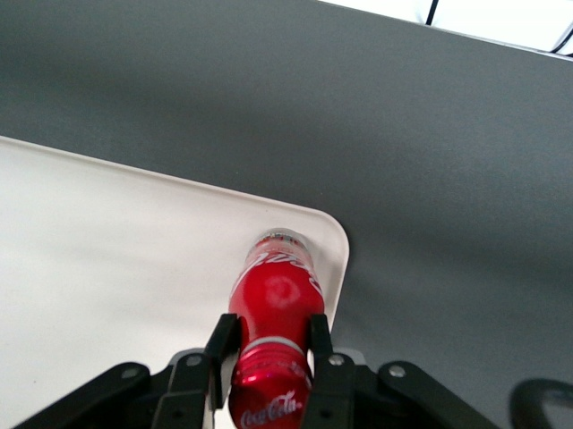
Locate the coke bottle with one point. column 273, row 304
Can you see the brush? no
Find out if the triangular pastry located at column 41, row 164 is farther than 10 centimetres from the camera I don't see a triangular pastry.
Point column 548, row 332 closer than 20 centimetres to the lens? no
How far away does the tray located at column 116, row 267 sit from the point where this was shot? From the viewpoint of this photo, the tray located at column 116, row 267 is 30.1 centimetres away.
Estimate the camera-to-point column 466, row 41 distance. Seen from the camera, point column 466, row 41 lies at a depth of 30.1 centimetres.
